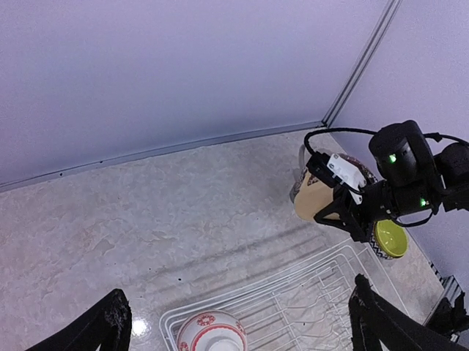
### What advance is still needed to bring the fingertips level with the bowl at pixel column 210, row 330 in inches? Tell me briefly.
5.0 in ahead.

### how much to nudge the hand left or right for the bowl at pixel column 210, row 330
Answer in inches. Tell me briefly.
Roughly 1.4 in left.

### Give the vertical distance between the gripper's pointing direction and the bowl at pixel column 210, row 330 in the hand-mounted camera view. Answer in inches. Tell me briefly.
Should be 9.7 in down.

